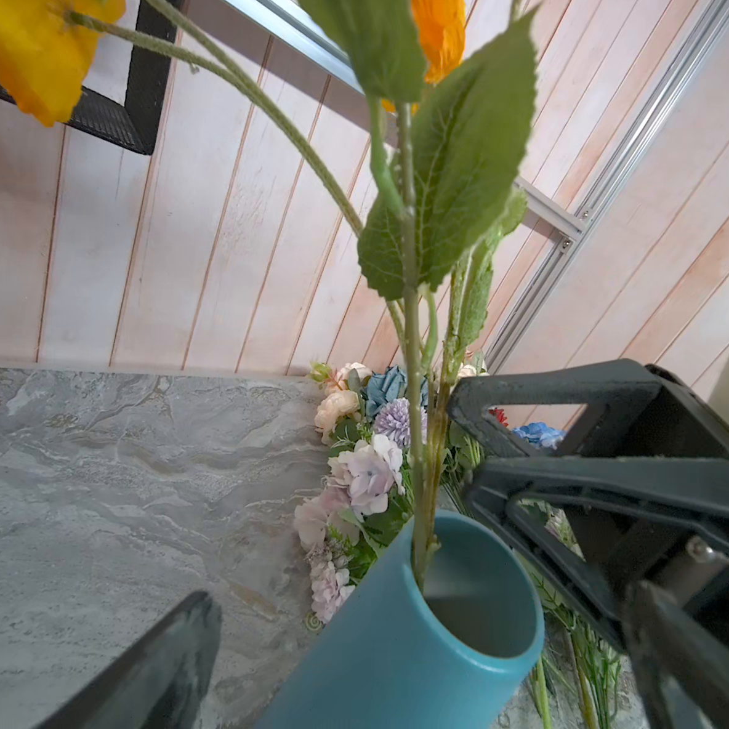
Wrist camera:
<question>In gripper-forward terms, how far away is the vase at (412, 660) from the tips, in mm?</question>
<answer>31 millimetres</answer>
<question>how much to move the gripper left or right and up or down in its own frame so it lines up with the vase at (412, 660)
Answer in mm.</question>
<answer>left: 1 millimetre / down: 71 millimetres</answer>
